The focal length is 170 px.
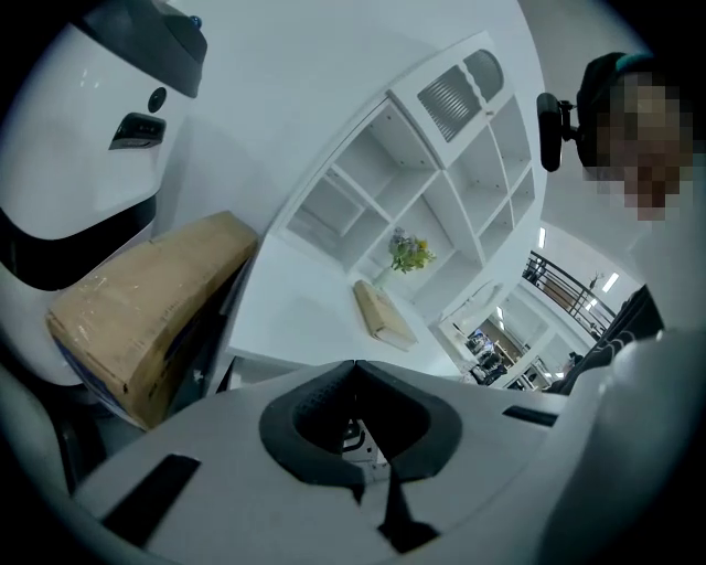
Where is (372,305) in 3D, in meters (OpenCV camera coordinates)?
(0.048, 0.067, 0.460)

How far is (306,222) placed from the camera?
2.227 feet

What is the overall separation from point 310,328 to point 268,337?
83mm

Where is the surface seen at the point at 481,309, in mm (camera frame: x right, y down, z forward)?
(1697, 380, 1903)

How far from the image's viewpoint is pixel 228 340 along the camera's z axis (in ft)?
0.53

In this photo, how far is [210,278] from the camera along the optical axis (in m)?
0.29

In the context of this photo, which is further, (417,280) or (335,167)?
(417,280)

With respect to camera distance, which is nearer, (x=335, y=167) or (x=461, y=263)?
(x=335, y=167)

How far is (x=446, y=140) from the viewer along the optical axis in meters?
0.41

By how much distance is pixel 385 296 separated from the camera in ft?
2.04

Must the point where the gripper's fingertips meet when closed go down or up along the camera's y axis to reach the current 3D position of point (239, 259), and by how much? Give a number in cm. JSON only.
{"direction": "up", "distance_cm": 12.0}

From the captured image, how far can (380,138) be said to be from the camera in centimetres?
54.0

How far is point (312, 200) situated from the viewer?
654mm

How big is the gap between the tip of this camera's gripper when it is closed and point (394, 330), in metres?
0.32

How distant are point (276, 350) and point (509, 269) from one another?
2.50 m

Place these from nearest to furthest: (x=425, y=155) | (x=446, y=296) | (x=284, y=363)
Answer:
1. (x=284, y=363)
2. (x=425, y=155)
3. (x=446, y=296)

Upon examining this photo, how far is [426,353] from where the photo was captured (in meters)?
0.60

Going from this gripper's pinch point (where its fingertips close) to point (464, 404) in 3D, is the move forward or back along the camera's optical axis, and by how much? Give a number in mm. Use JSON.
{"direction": "back", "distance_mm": 65}

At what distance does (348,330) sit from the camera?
35.3 centimetres

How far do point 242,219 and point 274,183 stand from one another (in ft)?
0.65

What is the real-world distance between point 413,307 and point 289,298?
1014 mm

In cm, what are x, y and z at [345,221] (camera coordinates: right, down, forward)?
(-4.5, -28.4, 75.3)

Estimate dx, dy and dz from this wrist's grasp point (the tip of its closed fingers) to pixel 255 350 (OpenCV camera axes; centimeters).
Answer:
(-12.8, 3.0, 6.3)

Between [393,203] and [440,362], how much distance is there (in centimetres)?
69.6

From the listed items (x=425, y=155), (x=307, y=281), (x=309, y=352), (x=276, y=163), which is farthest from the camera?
(x=276, y=163)

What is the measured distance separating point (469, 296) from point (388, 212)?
62.83 inches

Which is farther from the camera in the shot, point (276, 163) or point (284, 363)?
point (276, 163)
